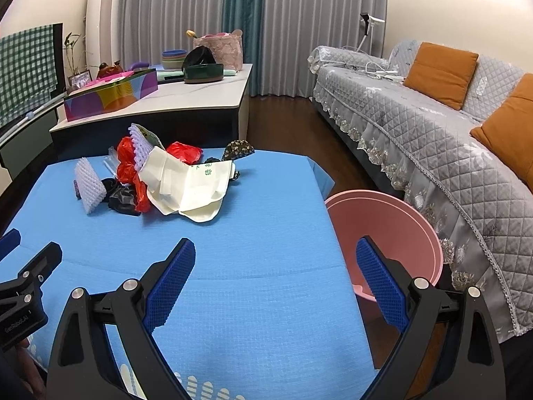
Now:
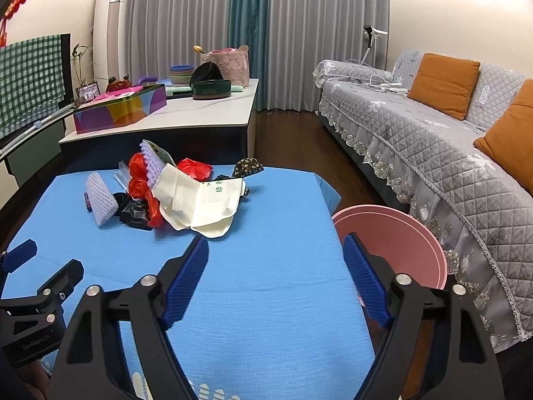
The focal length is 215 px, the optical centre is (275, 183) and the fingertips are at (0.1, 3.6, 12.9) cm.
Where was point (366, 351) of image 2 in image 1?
[361, 343]
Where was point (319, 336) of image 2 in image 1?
[312, 327]
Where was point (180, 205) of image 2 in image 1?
[168, 189]
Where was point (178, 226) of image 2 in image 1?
[166, 211]
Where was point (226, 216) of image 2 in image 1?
[215, 200]
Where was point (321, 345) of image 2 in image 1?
[315, 336]
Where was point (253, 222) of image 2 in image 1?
[243, 206]
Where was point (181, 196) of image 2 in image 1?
[169, 180]
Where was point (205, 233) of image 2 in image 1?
[194, 218]
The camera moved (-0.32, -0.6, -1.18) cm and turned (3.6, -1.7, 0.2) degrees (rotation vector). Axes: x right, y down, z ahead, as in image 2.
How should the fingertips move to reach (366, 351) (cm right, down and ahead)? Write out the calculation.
Match in image 1: (361, 343)
Lens distortion: too large to triangulate
Estimated depth ~ 15.1 cm
Right of the camera ~ 9.1 cm
Down from the camera ~ 16.9 cm
Offset = (right, down, depth) - fingertips = (9.1, 16.9, 15.1) - (0.1, 3.6, 12.9) = (9.0, 13.3, 2.2) cm
Between the fingers? no
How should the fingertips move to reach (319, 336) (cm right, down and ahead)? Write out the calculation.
Match in image 1: (312, 327)
Lens distortion: too large to triangulate
Estimated depth ~ 17.2 cm
Right of the camera ~ 4.4 cm
Down from the camera ~ 15.4 cm
Offset = (right, down, depth) - fingertips = (4.4, 15.4, 17.2) - (0.1, 3.6, 12.9) = (4.3, 11.8, 4.3) cm
Between the fingers? no
